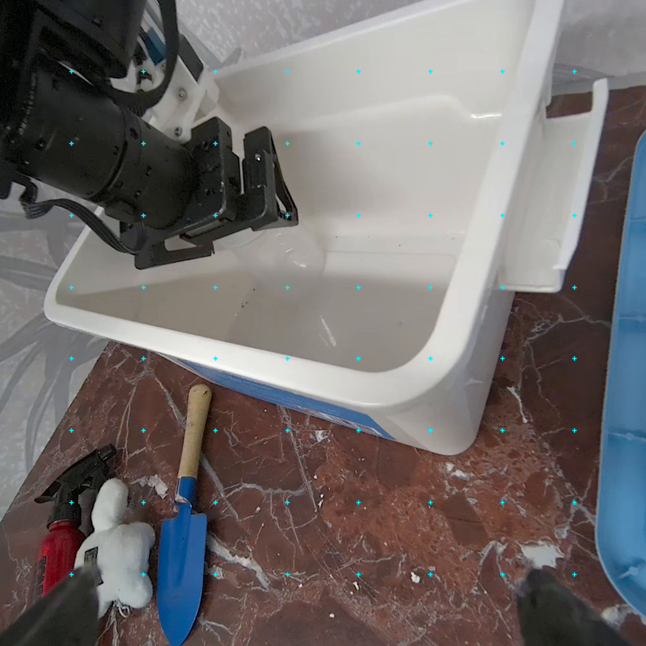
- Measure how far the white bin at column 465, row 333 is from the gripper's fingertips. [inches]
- approximately 3.9 inches
